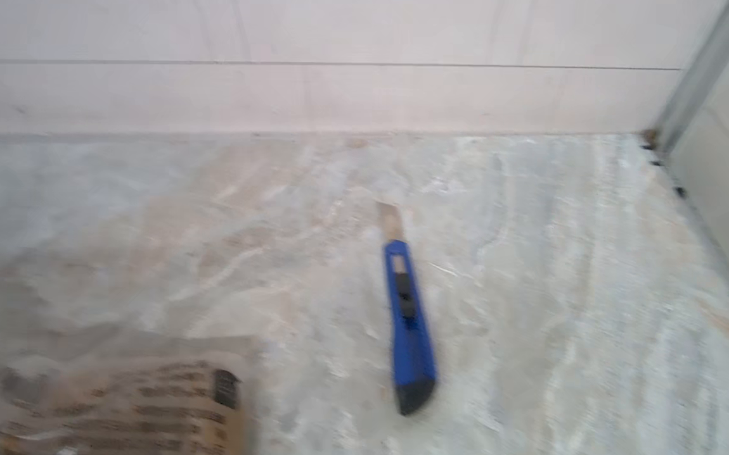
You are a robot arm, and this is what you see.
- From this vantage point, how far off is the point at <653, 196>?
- The estimated depth of the point at <653, 196> from the camera is 17.9 inches.
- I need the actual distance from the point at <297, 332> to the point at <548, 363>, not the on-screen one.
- From the point at <297, 332> to the point at <548, 363> it is 8.4 inches.
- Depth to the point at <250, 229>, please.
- From the look of it, the point at <250, 229> is 17.5 inches from the camera.
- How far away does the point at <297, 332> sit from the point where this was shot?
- The camera sees the point at <297, 332> at a depth of 14.5 inches.
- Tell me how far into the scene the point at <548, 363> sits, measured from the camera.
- From the lens, the point at <548, 363> is about 13.3 inches away.
